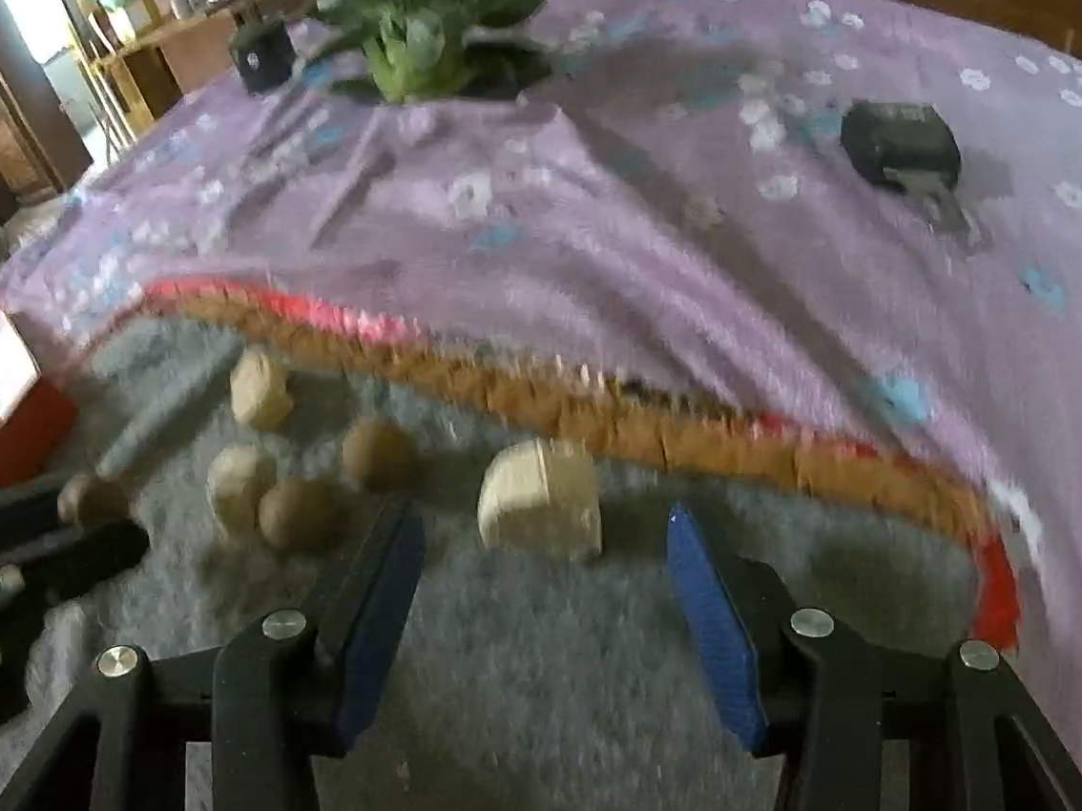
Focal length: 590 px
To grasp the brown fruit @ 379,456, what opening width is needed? 2.2 centimeters
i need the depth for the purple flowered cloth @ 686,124 27.4 centimeters
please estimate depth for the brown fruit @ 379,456 15.3 centimeters
